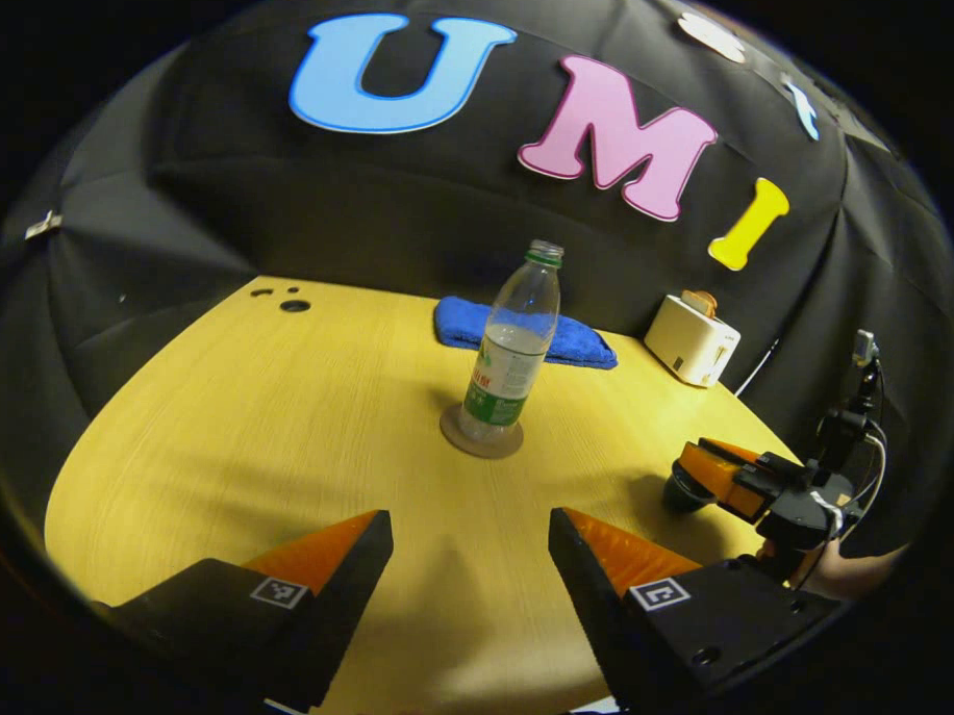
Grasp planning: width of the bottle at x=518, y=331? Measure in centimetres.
Just about 5.9cm.

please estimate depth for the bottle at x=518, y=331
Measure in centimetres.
Estimated at 28.2cm.

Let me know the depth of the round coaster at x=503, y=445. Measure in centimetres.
36.6cm.

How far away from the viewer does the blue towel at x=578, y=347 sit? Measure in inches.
It's 22.8in away.

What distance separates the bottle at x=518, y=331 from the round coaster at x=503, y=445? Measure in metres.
Somewhere around 0.161m.

